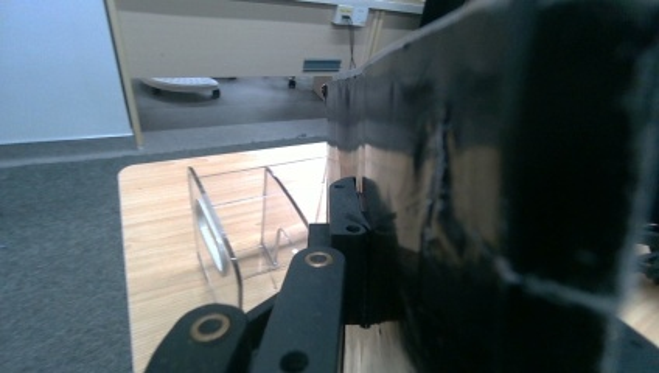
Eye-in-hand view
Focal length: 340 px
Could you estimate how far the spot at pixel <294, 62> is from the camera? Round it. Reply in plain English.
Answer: The camera sees the spot at pixel <294, 62> at a depth of 1.69 metres.
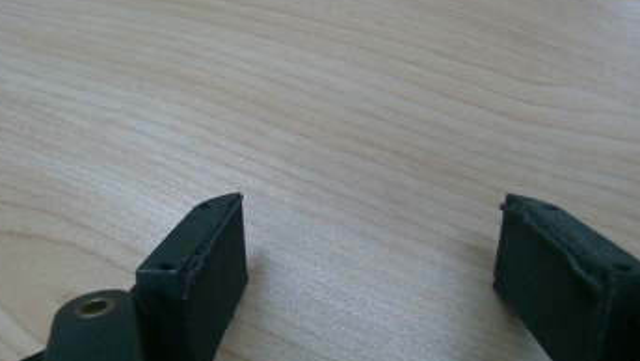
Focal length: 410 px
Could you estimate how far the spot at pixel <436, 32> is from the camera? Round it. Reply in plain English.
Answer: The camera sees the spot at pixel <436, 32> at a depth of 0.15 metres.
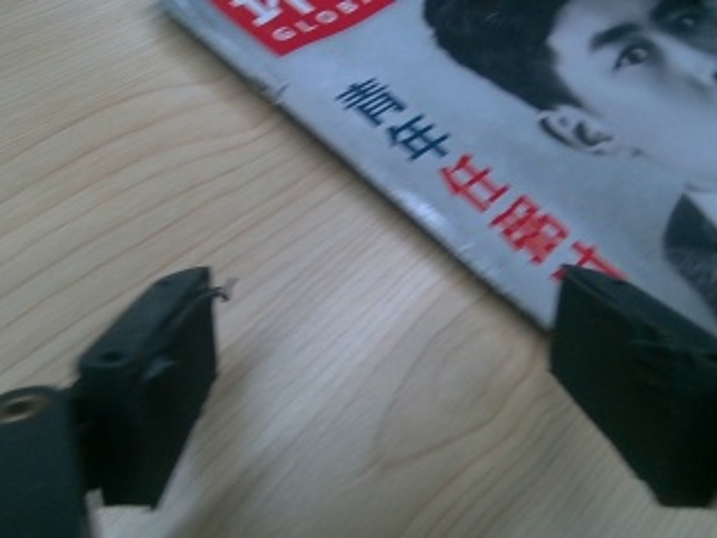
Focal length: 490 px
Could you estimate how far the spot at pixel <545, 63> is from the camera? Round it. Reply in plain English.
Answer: The camera sees the spot at pixel <545, 63> at a depth of 0.17 metres.
